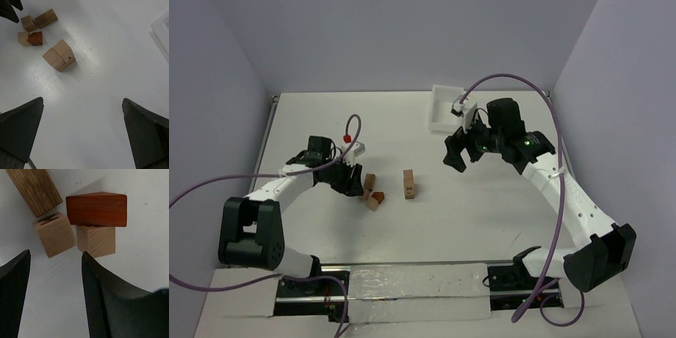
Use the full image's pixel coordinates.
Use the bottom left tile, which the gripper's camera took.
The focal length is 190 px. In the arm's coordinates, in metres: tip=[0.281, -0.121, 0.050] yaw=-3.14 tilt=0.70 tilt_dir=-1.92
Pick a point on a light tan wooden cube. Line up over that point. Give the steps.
Light tan wooden cube: pixel (53, 234)
Spot straight below the gripper: (50, 246)
Error right in the picture ≈ 0.003 m
Error up in the picture ≈ 0.012 m
Picture right, in the arm's axes = (cos(yaw), sin(yaw)) = (cos(-3.14), sin(-3.14)) = (-1.000, -0.002)
Picture up, in the arm's axes = (-sin(yaw), cos(yaw)) = (0.002, -1.000)
Move = error right * picture right + error up * picture up = 0.003 * (-1.000, -0.002) + 0.012 * (0.002, -1.000) = (-0.003, -0.012) m
Goal = tip + move = (0.281, -0.121) + (-0.003, -0.012) = (0.278, -0.133) m
Distance to move = sqrt((-0.003)^2 + (-0.012)^2) = 0.012 m
Already lined up (within 0.02 m)? 0.012 < 0.02, so yes
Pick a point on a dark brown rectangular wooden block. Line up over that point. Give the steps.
Dark brown rectangular wooden block: pixel (30, 178)
Spot straight below the gripper: (50, 246)
Error right in the picture ≈ -0.014 m
Error up in the picture ≈ 0.059 m
Picture right, in the arm's axes = (cos(yaw), sin(yaw)) = (cos(-3.14), sin(-3.14)) = (-1.000, -0.002)
Picture up, in the arm's axes = (-sin(yaw), cos(yaw)) = (0.002, -1.000)
Move = error right * picture right + error up * picture up = -0.014 * (-1.000, -0.002) + 0.059 * (0.002, -1.000) = (0.014, -0.059) m
Goal = tip + move = (0.281, -0.121) + (0.014, -0.059) = (0.295, -0.180) m
Distance to move = sqrt(0.014^2 + (-0.059)^2) = 0.061 m
Already lined up (within 0.02 m)? 0.061 >= 0.02, so no
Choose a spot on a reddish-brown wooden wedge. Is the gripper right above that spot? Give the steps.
Reddish-brown wooden wedge: pixel (97, 209)
Spot straight below the gripper: (50, 246)
Error right in the picture ≈ 0.047 m
Error up in the picture ≈ 0.032 m
Picture right, in the arm's axes = (cos(yaw), sin(yaw)) = (cos(-3.14), sin(-3.14)) = (-1.000, -0.002)
Picture up, in the arm's axes = (-sin(yaw), cos(yaw)) = (0.002, -1.000)
Move = error right * picture right + error up * picture up = 0.047 * (-1.000, -0.002) + 0.032 * (0.002, -1.000) = (-0.047, -0.032) m
Goal = tip + move = (0.281, -0.121) + (-0.047, -0.032) = (0.234, -0.153) m
Distance to move = sqrt((-0.047)^2 + (-0.032)^2) = 0.057 m
Lined up (within 0.02 m)? 0.057 >= 0.02, so no
